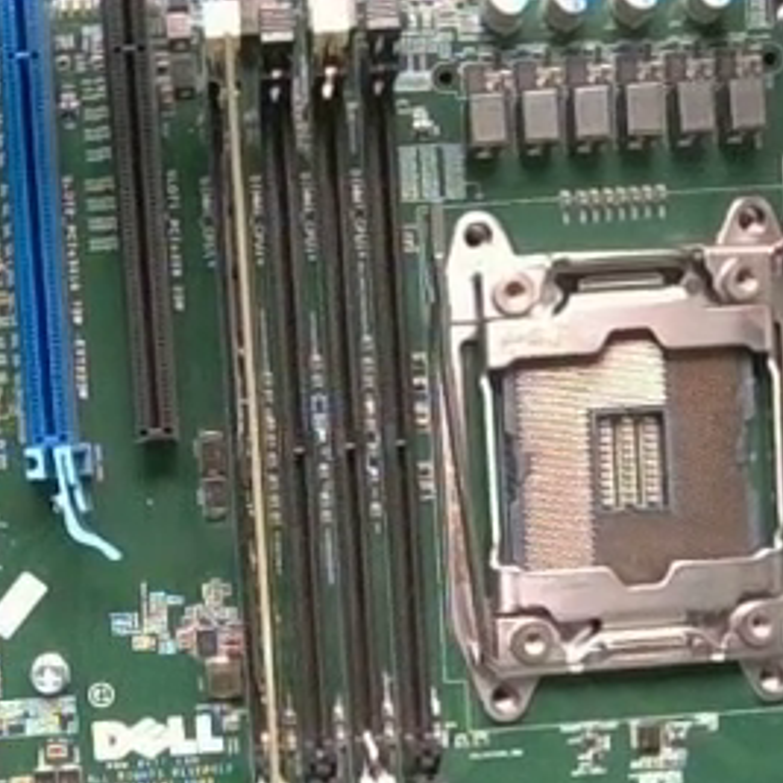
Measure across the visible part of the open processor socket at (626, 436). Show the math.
Real size ≈ 8.3 cm
Opposite edges: (614, 253), (641, 665)
Size in the image = √((641 - 614)² + (665 - 253)²) = 413 px
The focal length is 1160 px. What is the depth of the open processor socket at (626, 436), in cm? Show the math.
Depth = focal length × real size / size in the image = 1160 × 8.3 / 413 = 23.3 cm
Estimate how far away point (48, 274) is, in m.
0.225
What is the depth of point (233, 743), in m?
0.239
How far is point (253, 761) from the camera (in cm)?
23.6
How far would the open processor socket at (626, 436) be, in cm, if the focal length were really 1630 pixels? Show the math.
Depth = focal length × real size / size in the image = 1630 × 8.3 / 413 = 32.8 cm
